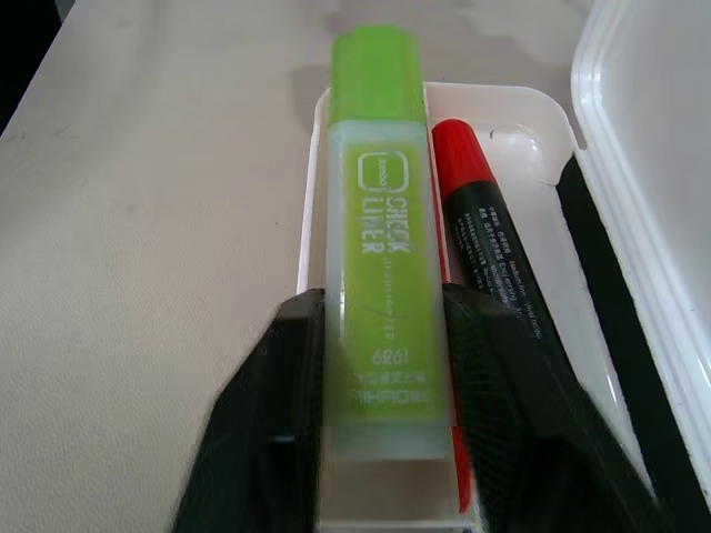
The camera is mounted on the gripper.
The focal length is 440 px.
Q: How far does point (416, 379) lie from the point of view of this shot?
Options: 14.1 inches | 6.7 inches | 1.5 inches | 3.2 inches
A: 3.2 inches
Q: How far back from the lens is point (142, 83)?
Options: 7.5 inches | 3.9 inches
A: 7.5 inches
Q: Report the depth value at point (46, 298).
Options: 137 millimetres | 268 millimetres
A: 137 millimetres
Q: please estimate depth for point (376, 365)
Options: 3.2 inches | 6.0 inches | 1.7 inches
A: 3.2 inches
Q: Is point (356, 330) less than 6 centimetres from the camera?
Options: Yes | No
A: No
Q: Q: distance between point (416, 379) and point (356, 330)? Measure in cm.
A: 1.5 centimetres.
